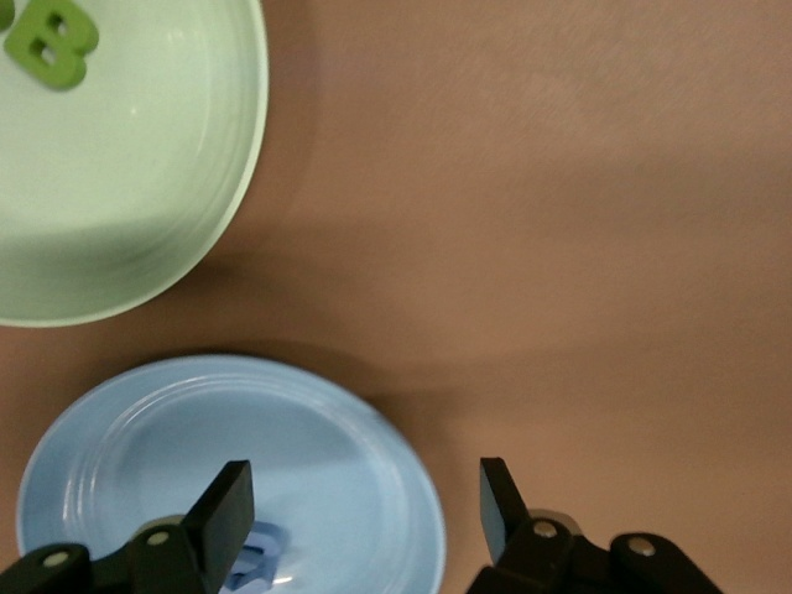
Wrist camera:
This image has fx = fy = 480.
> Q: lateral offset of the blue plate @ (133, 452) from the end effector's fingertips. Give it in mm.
left by 114 millimetres
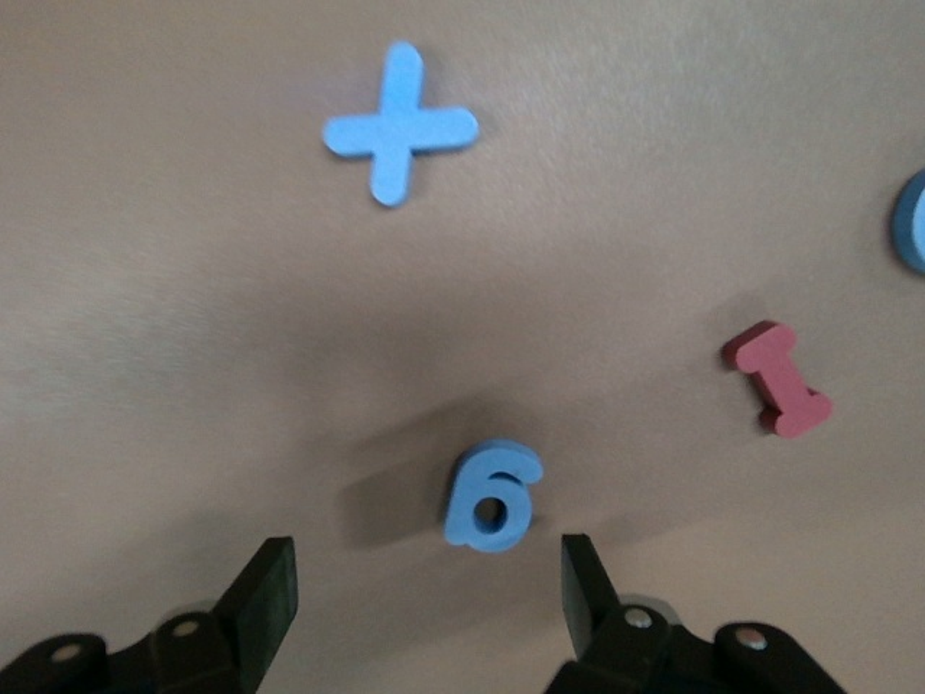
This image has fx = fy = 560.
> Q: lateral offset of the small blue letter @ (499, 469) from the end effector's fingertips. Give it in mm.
right by 20 millimetres
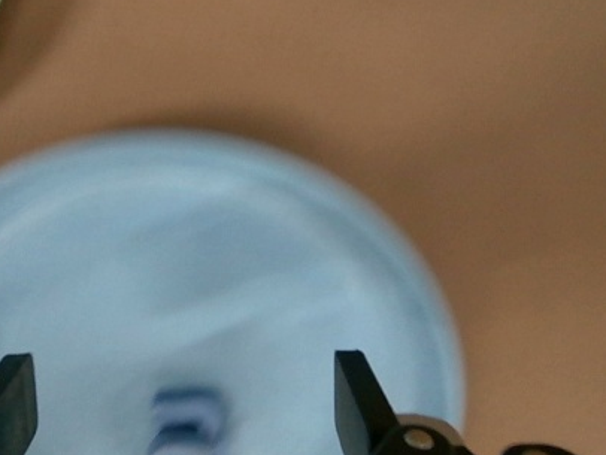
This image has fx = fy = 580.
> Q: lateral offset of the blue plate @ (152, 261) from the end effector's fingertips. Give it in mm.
left by 12 millimetres
